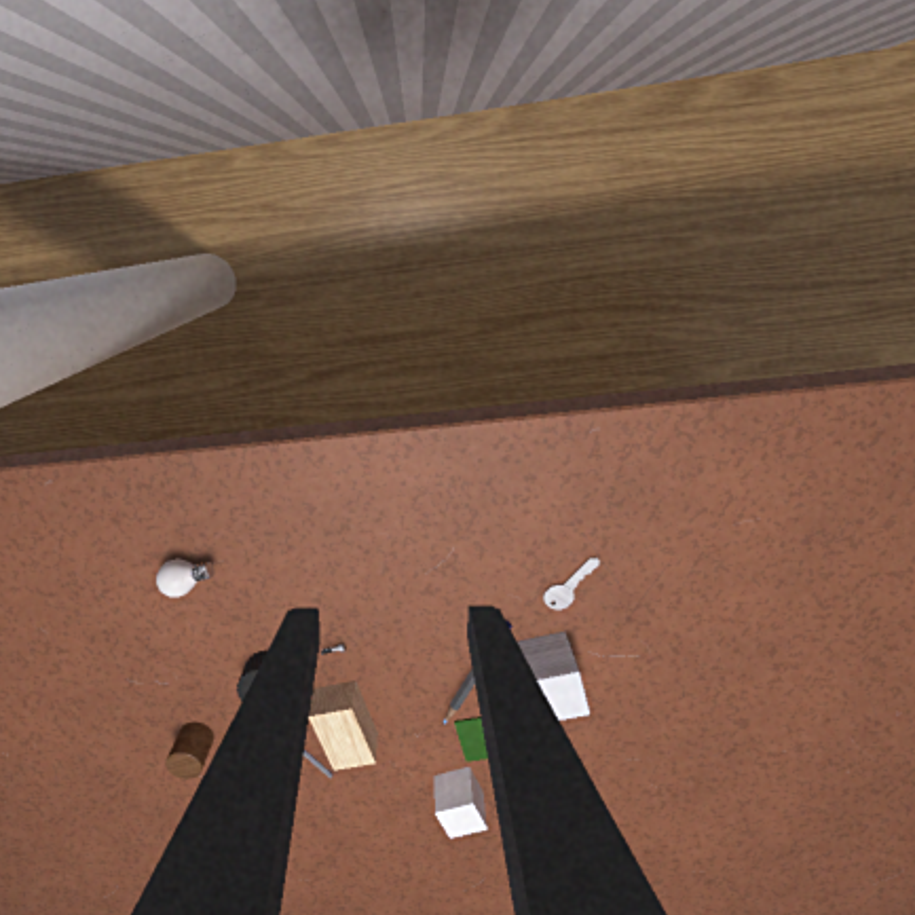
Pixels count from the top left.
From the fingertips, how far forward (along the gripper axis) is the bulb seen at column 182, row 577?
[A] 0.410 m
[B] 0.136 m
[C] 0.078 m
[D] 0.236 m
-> [D] 0.236 m
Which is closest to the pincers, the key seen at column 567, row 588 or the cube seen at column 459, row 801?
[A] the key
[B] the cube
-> [A] the key
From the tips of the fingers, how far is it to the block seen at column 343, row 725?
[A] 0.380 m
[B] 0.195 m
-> [A] 0.380 m
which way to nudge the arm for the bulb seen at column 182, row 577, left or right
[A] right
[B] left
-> [B] left
